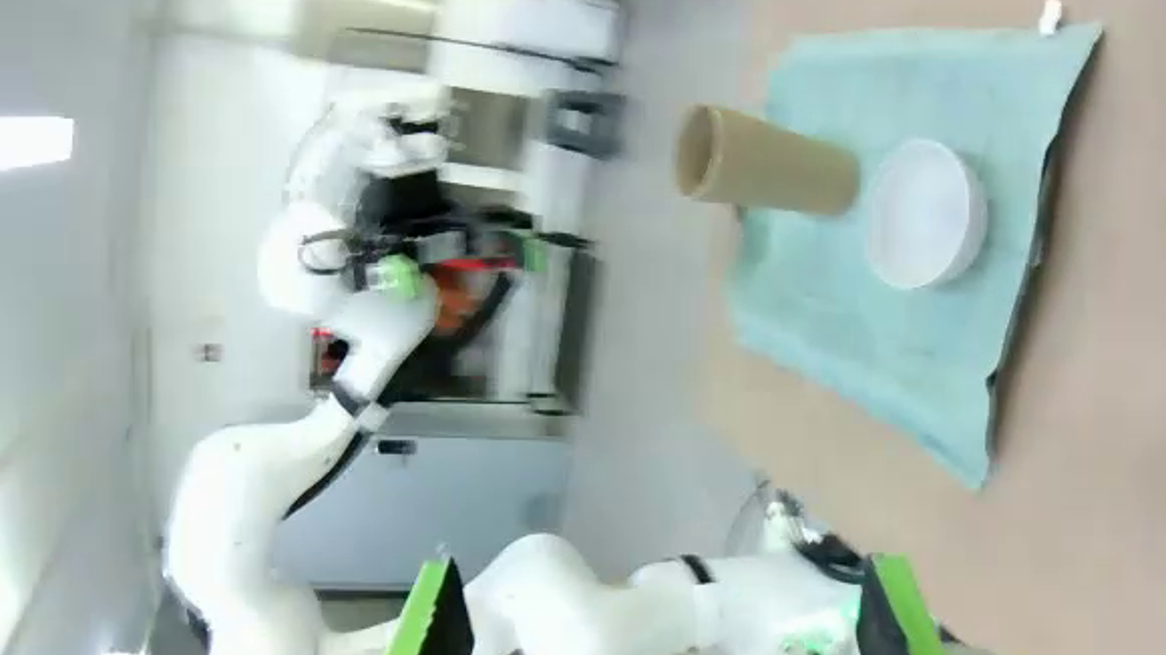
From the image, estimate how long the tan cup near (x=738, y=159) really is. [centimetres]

~16.7 cm

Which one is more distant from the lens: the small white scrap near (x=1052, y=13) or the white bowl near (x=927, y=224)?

the white bowl

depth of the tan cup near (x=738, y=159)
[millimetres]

~587 mm

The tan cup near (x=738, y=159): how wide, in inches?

~2.8 in

